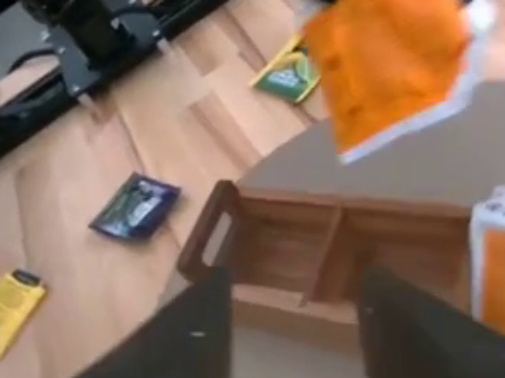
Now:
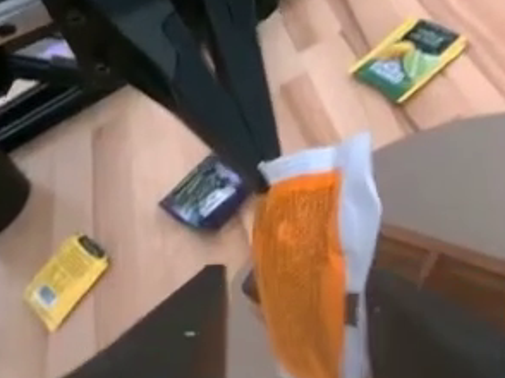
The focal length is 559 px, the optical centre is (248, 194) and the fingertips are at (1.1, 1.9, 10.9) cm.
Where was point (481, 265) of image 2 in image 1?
[377, 209]
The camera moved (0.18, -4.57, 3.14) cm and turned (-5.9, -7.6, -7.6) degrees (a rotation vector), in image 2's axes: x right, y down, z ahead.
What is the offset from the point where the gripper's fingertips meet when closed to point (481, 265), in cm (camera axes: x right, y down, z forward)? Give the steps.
Same point in image 1: (377, 209)
Lens distortion: small
Without the rotation = (377, 209) rotated by (5.9, 7.6, 7.6) degrees = (459, 174)
Shift in y = 174 - 265 = -91 px
Pixels from centre = 174 - 194 = -20 px
Depth = (focal length * move down - pixels from centre * move ahead) / shift = (559 * (-4.57) - (-20) * 3.14) / (-91) = (-2554.63 - (-62.8)) / (-91) = -2491.83 / (-91) = 27.4 cm
Right of the camera = (x - centre x) * depth / focal length = (481 - 248) * 27.4 / 559 = 11.4 cm
Down from the camera = (y - centre y) * depth / focal length = (265 - 194) * 27.4 / 559 = 3.5 cm
From the fingertips = (right, down, depth) - fingertips = (11.4, 3.5, 27.4) - (1.1, 1.9, 10.9) = (10.3, 1.6, 16.5) cm
Would closing now pinch that exact spot? no
